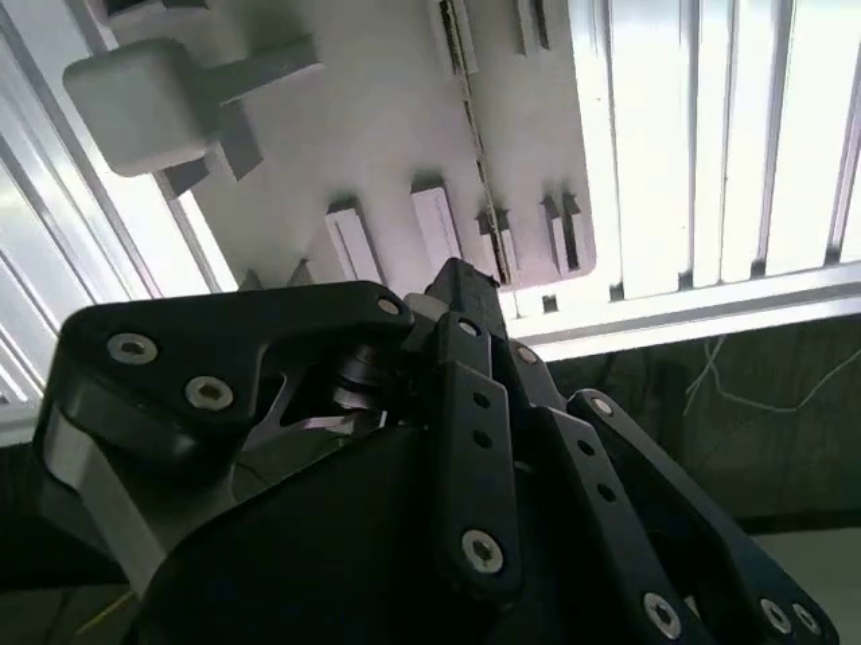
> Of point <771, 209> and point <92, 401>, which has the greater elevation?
point <92, 401>
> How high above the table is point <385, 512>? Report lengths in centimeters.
23
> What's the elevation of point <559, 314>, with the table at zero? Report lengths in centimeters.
0
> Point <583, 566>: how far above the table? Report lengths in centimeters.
23
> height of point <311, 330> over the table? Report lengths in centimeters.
20
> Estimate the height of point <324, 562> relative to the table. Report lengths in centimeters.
24
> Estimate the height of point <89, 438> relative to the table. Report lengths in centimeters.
23
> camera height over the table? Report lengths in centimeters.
28
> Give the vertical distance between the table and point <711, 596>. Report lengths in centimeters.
23
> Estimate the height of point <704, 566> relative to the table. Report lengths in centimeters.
22
